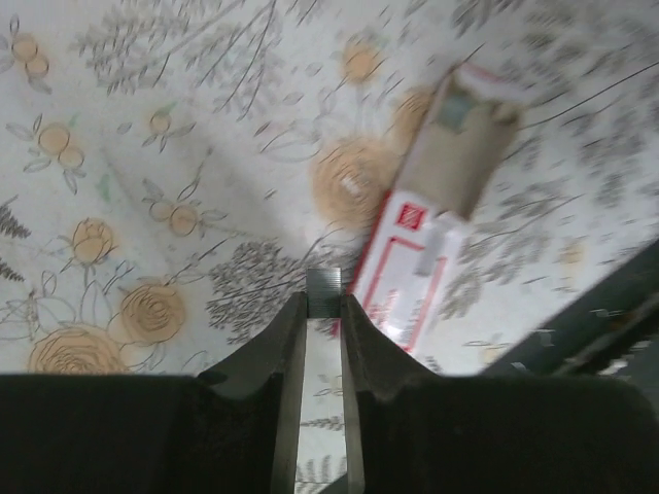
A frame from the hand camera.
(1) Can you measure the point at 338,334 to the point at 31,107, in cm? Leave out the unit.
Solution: 16
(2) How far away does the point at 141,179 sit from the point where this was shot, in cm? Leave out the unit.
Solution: 17
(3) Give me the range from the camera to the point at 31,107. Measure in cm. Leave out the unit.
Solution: 16
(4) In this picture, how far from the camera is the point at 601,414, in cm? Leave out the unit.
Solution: 3
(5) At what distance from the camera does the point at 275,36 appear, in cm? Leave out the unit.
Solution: 17
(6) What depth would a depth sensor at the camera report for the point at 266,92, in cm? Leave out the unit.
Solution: 17
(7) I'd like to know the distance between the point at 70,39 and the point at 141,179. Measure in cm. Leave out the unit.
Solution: 6
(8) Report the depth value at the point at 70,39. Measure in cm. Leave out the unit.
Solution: 16
